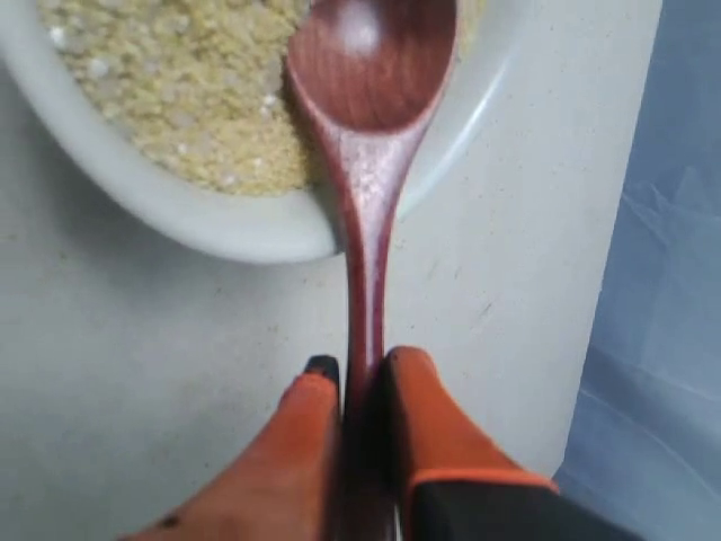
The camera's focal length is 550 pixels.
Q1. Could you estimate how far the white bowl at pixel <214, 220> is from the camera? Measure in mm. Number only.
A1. 101

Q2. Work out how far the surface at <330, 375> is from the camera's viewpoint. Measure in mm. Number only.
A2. 106

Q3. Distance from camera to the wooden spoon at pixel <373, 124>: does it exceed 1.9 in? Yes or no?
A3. Yes.

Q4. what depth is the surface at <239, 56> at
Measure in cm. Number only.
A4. 10.1

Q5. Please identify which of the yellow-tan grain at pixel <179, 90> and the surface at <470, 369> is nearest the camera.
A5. yellow-tan grain at pixel <179, 90>

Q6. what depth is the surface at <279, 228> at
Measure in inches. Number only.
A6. 4.5

